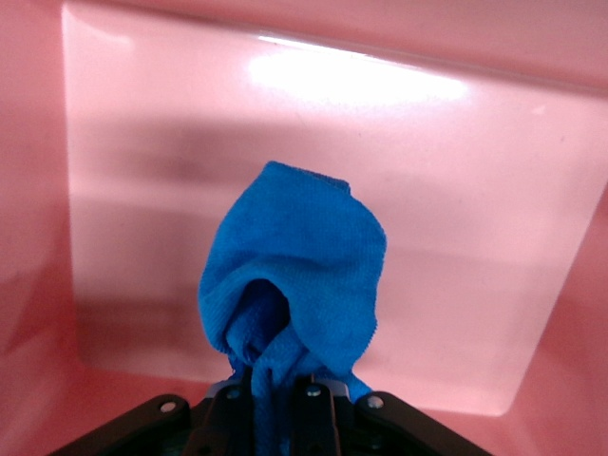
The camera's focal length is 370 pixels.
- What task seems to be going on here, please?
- Picking up or placing a cloth in a bin.
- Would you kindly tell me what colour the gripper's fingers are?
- The gripper's fingers are black.
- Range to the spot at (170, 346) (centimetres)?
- 22.9 centimeters
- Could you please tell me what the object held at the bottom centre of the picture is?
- It is a piece of soft cloth, like a small towel.
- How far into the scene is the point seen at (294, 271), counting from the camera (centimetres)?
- 12.0 centimeters
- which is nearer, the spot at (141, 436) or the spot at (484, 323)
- the spot at (141, 436)
